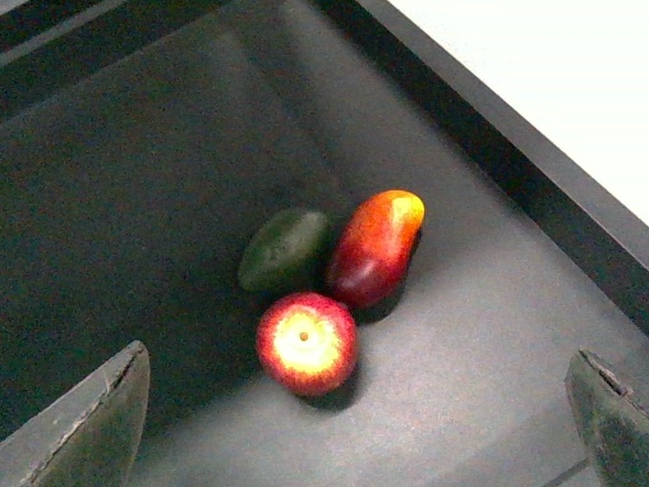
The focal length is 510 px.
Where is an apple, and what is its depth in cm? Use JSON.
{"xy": [305, 336], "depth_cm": 38.1}
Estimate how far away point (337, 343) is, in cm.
37.5
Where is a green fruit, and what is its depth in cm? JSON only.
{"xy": [285, 256], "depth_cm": 44.5}
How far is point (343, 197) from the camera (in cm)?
51.4
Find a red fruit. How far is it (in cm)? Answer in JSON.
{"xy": [371, 257], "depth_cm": 41.5}
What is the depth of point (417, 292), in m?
0.447
